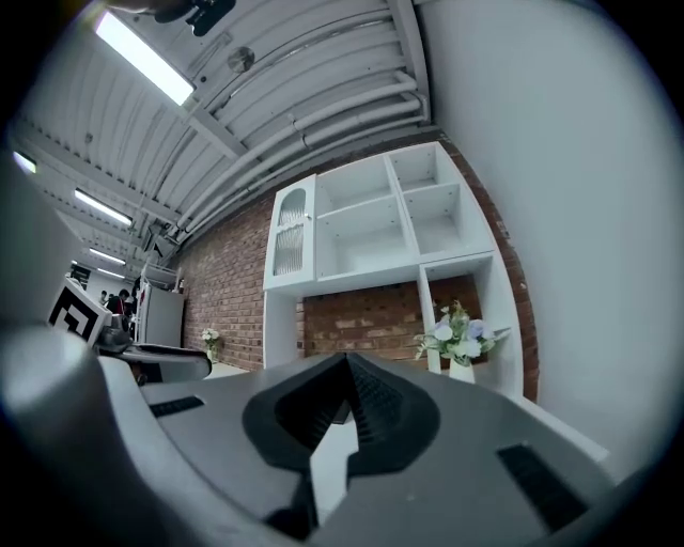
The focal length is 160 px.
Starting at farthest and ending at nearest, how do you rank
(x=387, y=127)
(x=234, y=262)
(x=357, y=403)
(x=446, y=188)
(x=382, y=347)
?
(x=234, y=262), (x=387, y=127), (x=382, y=347), (x=446, y=188), (x=357, y=403)

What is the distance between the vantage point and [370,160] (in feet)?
2.485

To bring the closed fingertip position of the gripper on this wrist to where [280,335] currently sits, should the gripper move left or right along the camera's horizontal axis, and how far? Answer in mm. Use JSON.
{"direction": "left", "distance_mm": 320}

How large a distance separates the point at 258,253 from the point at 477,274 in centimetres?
154.1

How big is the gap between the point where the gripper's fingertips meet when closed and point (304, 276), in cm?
56.9

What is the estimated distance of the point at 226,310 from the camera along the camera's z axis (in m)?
1.315

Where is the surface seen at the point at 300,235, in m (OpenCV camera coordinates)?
(-0.209, -0.181, 0.741)

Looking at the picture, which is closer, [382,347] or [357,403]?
[357,403]

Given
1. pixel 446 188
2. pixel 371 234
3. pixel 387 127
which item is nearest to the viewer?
pixel 446 188

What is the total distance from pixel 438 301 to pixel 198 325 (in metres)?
2.405

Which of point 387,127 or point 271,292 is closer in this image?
point 271,292

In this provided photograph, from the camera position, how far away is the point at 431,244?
73.0 cm

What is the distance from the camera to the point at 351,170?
812 millimetres

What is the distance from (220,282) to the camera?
1.474 meters

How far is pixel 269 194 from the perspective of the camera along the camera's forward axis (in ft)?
5.080

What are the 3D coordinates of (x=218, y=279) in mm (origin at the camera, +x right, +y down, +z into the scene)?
(-1390, 64, 1511)

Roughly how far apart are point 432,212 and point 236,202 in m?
2.200

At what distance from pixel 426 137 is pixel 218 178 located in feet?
6.840

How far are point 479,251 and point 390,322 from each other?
1.667 feet

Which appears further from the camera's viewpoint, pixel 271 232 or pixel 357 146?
pixel 357 146

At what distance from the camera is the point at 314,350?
0.886 m

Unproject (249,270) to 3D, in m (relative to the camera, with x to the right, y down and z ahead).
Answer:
(-0.842, -0.024, 1.305)

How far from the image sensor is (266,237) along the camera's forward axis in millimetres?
1337

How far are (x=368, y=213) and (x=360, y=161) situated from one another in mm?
323

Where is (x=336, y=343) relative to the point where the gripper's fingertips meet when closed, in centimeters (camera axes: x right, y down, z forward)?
(-4.1, 33.6, 74.4)

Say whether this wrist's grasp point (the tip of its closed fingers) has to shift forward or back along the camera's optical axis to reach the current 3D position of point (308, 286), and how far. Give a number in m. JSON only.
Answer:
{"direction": "forward", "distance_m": 0.605}

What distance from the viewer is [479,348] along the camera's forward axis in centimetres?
28.6
